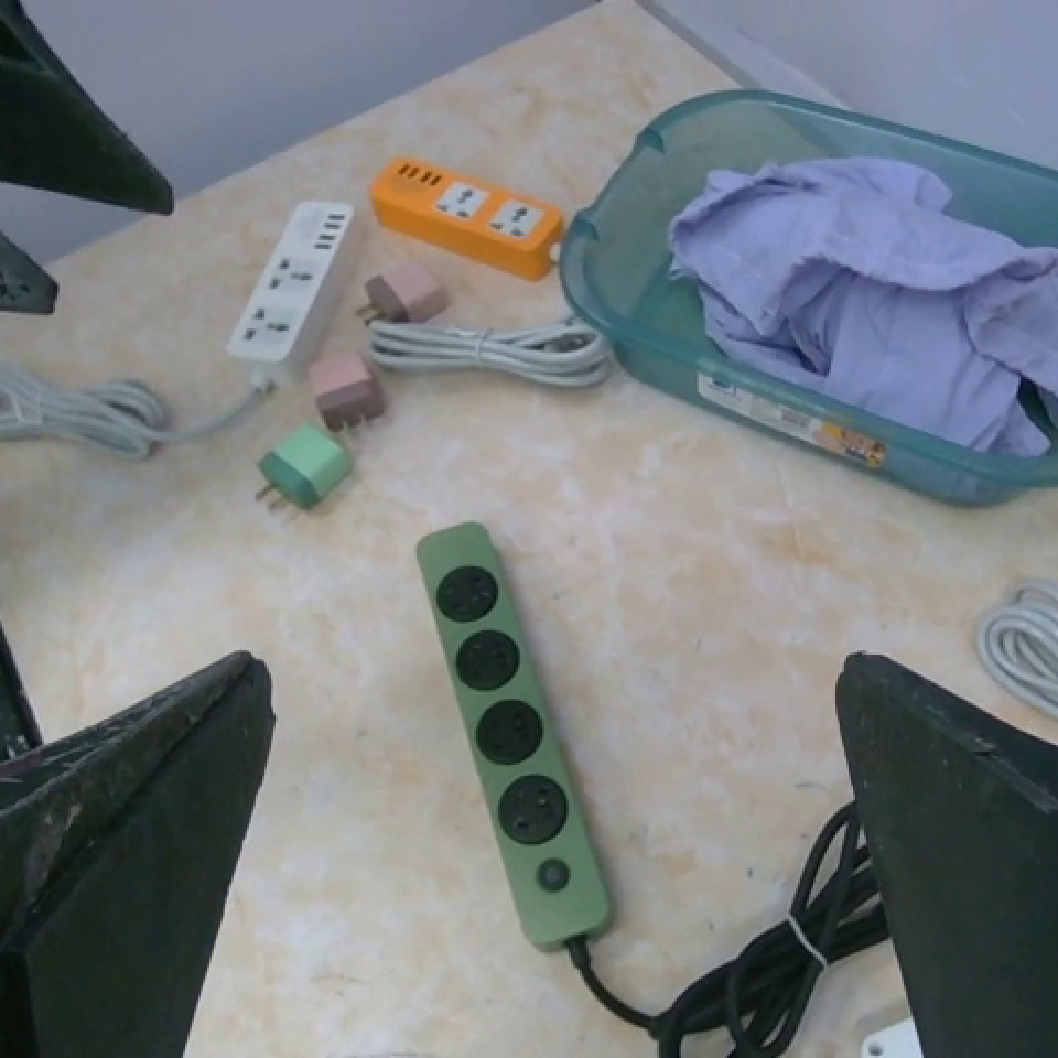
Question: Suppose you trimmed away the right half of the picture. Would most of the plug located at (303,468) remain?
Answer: yes

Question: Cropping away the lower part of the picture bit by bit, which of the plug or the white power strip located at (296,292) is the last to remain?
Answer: the white power strip

